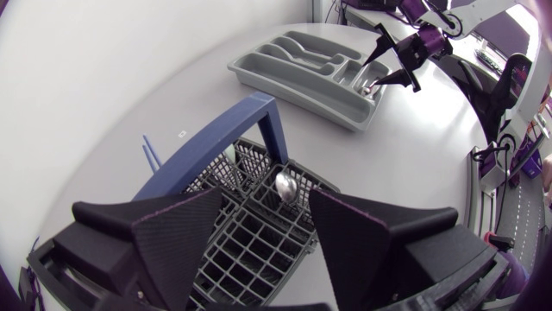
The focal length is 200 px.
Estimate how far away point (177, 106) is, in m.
0.476
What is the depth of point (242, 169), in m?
0.204
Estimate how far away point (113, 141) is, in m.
0.433
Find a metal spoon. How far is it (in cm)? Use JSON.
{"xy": [285, 183], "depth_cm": 15.9}
